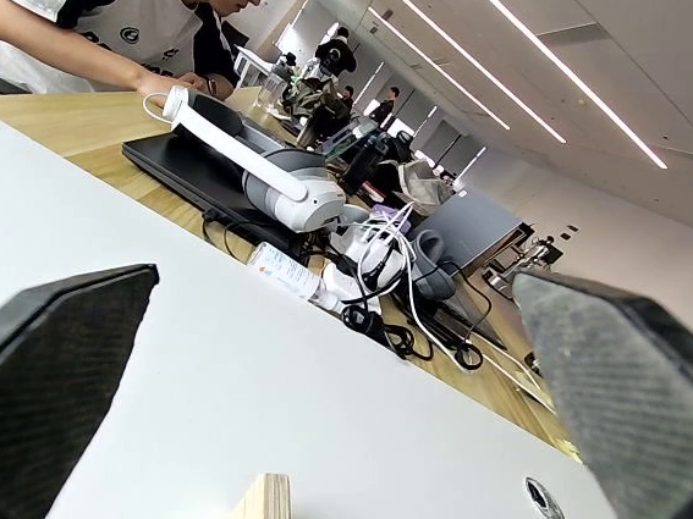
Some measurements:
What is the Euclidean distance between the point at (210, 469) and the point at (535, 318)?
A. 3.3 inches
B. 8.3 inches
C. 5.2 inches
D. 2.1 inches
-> B
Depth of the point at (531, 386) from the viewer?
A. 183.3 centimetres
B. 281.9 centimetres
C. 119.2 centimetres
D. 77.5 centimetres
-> D
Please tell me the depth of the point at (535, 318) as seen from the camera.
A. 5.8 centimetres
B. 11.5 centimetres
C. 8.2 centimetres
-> C
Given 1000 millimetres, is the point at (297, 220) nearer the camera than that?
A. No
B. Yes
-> B
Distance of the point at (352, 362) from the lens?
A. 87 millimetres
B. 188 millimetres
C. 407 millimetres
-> C
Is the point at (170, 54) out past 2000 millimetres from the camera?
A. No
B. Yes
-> A
